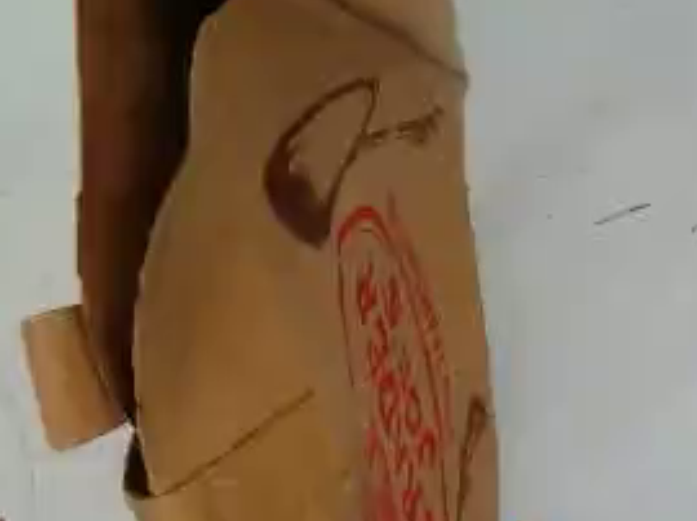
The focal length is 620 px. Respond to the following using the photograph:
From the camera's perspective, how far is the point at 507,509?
437 mm

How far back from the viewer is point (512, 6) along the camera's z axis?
406mm

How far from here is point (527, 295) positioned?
1.393ft

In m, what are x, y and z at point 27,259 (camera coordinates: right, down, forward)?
(-0.206, -0.003, 0.383)

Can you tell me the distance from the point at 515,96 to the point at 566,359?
168mm

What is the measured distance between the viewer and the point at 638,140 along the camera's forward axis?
0.421 meters

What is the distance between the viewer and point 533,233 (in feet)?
1.381

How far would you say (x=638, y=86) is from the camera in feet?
1.370

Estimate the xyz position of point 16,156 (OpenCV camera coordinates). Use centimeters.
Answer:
(-20.3, -6.4, 37.8)

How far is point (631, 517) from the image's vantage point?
445mm

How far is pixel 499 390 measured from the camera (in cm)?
43.0

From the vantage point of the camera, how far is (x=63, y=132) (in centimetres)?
38.0

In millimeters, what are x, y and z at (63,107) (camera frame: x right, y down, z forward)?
(-170, -91, 379)

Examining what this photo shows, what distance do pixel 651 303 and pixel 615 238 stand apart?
50 millimetres
